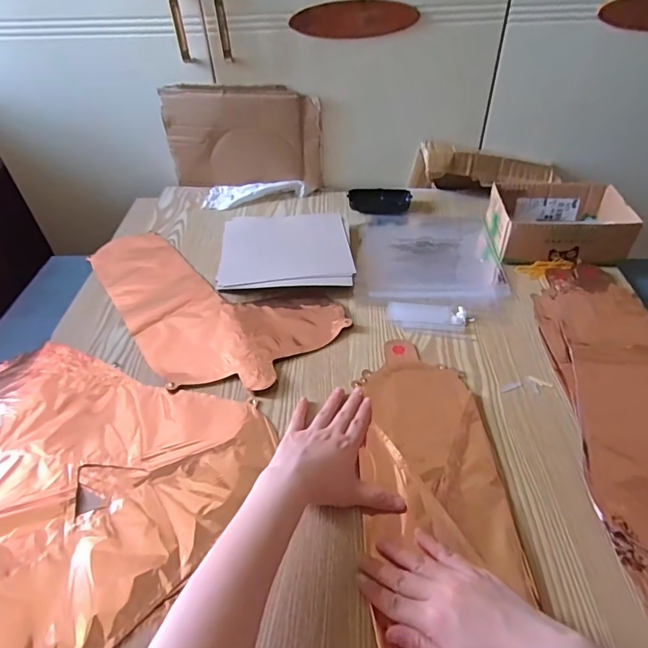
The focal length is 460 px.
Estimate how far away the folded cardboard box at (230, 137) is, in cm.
81.0
